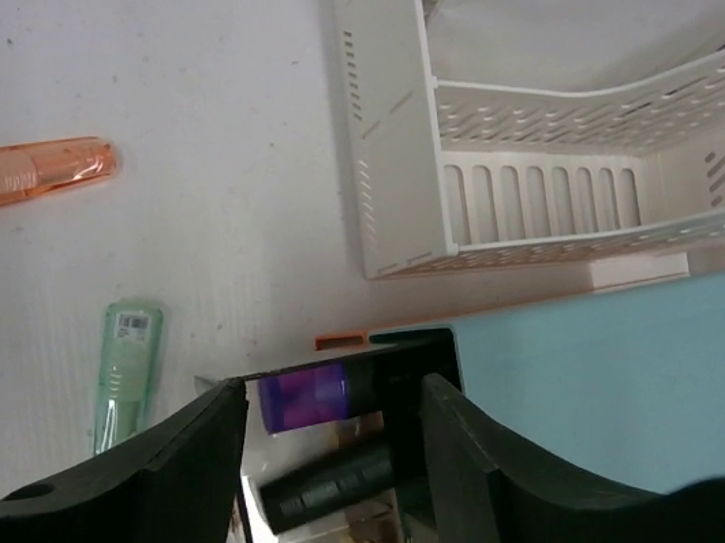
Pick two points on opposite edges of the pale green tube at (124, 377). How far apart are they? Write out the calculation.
True size: about 2.5 cm
Edge pixels: (99, 374), (152, 382)
Size in the image = sqrt((152 - 99)^2 + (382 - 374)^2) = 54 px
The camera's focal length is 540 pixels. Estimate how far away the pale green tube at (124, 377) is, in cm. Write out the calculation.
Distance from the camera = focal length * true size / size in the image = 540 * 2.5 / 54 = 25.0 cm
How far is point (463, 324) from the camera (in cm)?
18.1
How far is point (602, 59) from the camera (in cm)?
28.8
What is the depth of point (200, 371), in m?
0.288
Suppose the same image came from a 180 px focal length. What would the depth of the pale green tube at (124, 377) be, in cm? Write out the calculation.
Distance from the camera = focal length * true size / size in the image = 180 * 2.5 / 54 = 8.3 cm
